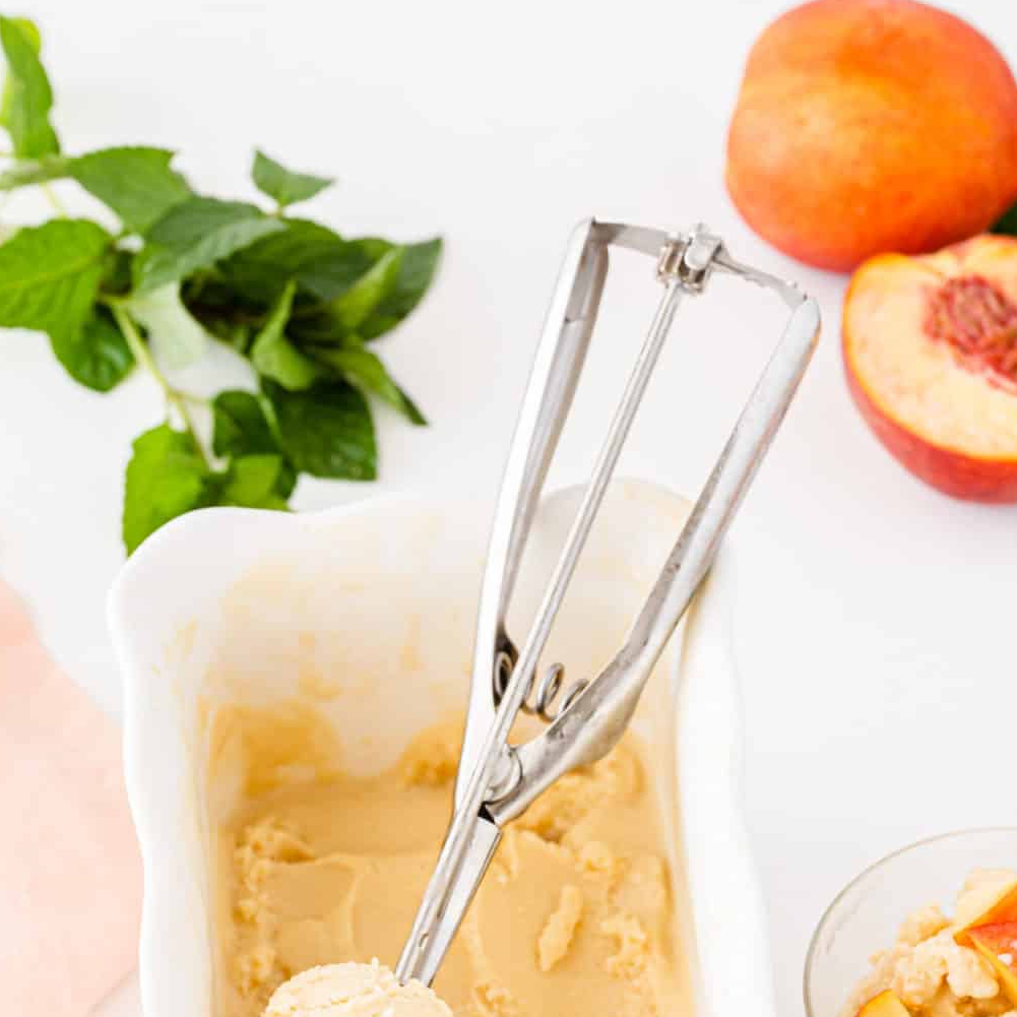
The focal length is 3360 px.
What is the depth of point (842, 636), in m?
0.844
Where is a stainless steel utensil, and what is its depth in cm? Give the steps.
Position in the image: (516, 505)
Edges: (430, 979), (704, 231)
Span in the image = sqrt((704 - 430)^2 + (979 - 231)^2) = 797 px
Real span ≈ 16.8 cm
Depth = focal length * real span / span in the image = 3360 * 16.8 / 797 = 70.8 cm
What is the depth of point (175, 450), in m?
0.841
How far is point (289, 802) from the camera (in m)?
0.772
